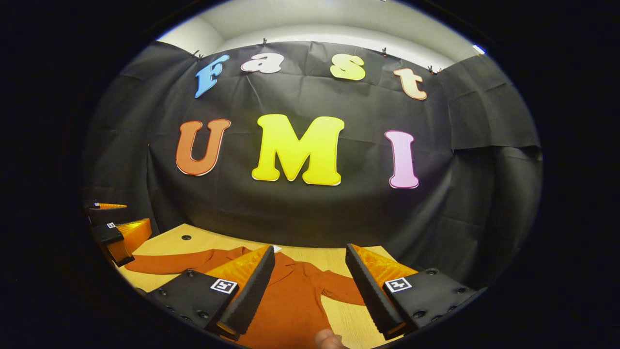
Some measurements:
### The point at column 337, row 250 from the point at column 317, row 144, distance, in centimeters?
It's about 56 cm.

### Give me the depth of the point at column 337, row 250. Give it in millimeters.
It's roughly 674 mm from the lens.

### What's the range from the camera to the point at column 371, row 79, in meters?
0.69 m.

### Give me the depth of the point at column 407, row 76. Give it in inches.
27 in.

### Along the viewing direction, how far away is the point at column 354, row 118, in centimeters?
The point at column 354, row 118 sits about 65 cm away.

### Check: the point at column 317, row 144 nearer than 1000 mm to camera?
Yes.

